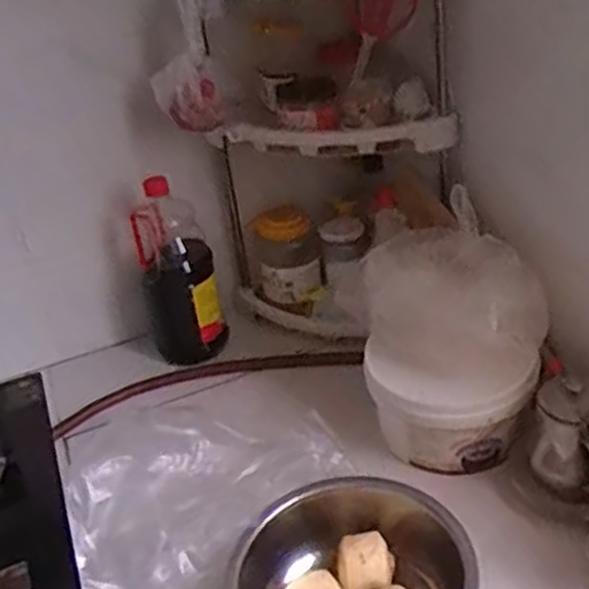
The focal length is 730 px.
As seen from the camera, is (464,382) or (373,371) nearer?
(464,382)

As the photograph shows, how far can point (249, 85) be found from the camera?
1.010m

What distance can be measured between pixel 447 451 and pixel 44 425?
0.483 m

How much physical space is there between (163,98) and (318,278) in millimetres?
353

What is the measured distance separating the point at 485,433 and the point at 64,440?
566mm

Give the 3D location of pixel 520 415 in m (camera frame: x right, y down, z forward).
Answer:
(0.267, 0.142, 0.861)

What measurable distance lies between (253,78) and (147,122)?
0.724 feet

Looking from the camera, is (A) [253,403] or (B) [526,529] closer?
(B) [526,529]

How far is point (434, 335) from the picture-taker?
0.808m

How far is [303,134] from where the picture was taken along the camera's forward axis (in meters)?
0.980

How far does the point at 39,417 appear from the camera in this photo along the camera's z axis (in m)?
0.900

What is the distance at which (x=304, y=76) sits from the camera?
3.441 ft

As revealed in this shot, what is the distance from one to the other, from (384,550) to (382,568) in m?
0.019

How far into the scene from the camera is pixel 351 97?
3.143 feet

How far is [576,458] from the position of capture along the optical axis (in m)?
0.761

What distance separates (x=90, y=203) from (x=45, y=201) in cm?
8.3

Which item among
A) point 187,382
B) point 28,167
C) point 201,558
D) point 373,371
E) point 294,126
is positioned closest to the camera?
point 201,558

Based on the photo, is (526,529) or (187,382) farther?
(187,382)

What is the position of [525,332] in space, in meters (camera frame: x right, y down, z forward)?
(0.244, 0.040, 0.767)

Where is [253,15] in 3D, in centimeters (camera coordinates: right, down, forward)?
(-5.4, -36.5, 95.2)

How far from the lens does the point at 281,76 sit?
1032 millimetres

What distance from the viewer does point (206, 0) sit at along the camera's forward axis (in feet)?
3.045

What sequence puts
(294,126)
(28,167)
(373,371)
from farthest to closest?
(28,167), (294,126), (373,371)
